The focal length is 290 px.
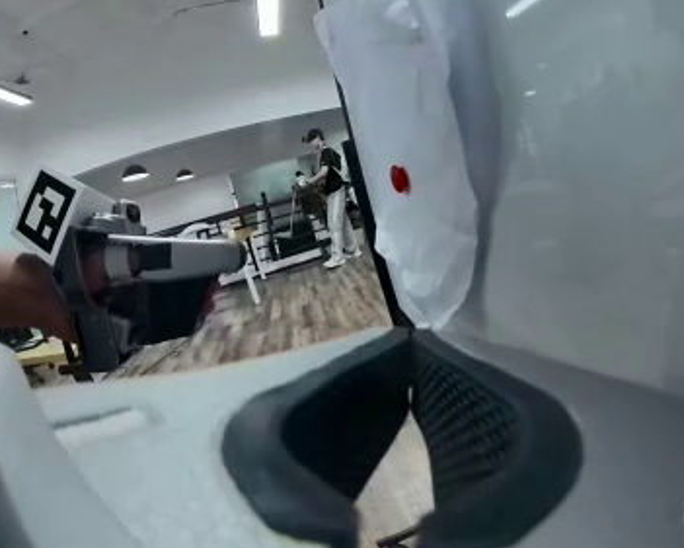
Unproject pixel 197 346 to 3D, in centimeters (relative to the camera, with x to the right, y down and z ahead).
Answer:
(-136.2, 71.7, 287.2)

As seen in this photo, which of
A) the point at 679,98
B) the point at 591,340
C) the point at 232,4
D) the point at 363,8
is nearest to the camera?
the point at 679,98

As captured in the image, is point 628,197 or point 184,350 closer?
point 628,197

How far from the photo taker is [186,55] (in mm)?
3240

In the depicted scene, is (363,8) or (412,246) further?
(412,246)

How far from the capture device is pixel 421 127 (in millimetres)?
188

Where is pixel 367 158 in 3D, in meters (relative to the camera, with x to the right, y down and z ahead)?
(0.033, -0.167, 0.410)

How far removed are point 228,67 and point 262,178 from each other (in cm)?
188.6

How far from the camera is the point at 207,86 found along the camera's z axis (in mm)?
3535

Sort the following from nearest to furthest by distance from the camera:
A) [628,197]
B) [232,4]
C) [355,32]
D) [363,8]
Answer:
[628,197] → [363,8] → [355,32] → [232,4]

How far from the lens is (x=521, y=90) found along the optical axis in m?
0.09

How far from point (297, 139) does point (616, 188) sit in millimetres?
5166

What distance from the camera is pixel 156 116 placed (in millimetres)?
3546

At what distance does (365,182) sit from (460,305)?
1.041 ft

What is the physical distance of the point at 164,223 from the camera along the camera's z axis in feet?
17.24

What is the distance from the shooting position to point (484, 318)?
0.21 meters

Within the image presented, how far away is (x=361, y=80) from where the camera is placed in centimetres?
24.5

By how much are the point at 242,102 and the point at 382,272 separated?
168.90 inches

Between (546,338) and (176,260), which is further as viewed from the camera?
(176,260)

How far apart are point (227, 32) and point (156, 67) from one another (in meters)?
1.09

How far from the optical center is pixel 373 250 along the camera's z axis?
54.6cm

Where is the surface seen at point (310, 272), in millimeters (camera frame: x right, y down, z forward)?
(-423, -22, 4148)

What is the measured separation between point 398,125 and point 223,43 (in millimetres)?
4630
